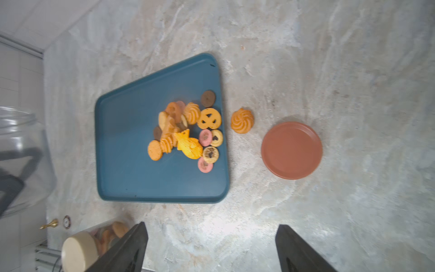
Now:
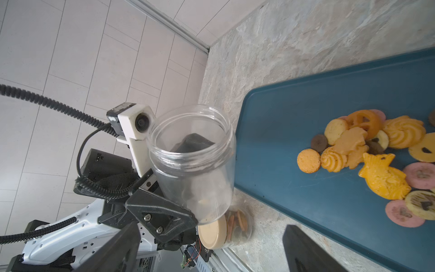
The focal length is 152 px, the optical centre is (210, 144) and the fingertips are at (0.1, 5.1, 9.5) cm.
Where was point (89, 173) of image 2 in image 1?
out of view
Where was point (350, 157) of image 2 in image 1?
[173, 138]
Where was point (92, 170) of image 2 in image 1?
out of view
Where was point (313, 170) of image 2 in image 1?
[159, 156]
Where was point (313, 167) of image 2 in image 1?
[158, 154]
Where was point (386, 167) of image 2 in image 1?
[187, 138]
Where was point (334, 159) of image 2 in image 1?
[165, 143]
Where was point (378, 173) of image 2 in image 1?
[185, 144]
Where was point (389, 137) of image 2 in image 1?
[186, 118]
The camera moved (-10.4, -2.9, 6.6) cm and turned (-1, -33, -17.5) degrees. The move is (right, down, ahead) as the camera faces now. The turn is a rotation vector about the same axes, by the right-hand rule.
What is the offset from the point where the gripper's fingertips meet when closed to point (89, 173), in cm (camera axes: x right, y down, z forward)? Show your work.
Match in image 1: out of view, so can't triangulate
Depth: about 20.1 cm
Right of the camera: about -16.0 cm
Down from the camera: about 3.5 cm
From the fingertips = (right, down, depth) - fingertips = (-16.0, 3.5, 20.1) - (0.1, 5.1, 9.5) = (-16.1, -1.6, 10.6) cm
Between the fingers? no
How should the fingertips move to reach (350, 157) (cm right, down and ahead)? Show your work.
Match in image 1: (173, 138)
Lens distortion: small
Without the rotation = (173, 138) rotated by (1, 33, 17.5) degrees = (266, 138)
Disparity in x = 266 - 350 = -84 px
Pixels from centre = 266 - 210 = 56 px
Depth = (focal length * move right - pixels from centre * move ahead) / disparity = (152 * (-10.4) - 56 * 6.6) / (-84) = (-1580.8 - 369.6) / (-84) = -1950.4 / (-84) = 23.2 cm
Right of the camera = (x - centre x) * depth / focal length = (350 - 210) * 23.2 / 152 = 21.4 cm
Down from the camera = (y - centre y) * depth / focal length = (157 - 144) * 23.2 / 152 = 2.0 cm
From the fingertips = (right, down, depth) - fingertips = (21.4, 2.0, 23.2) - (0.1, 5.1, 9.5) = (21.3, -3.1, 13.7) cm
Between the fingers? no
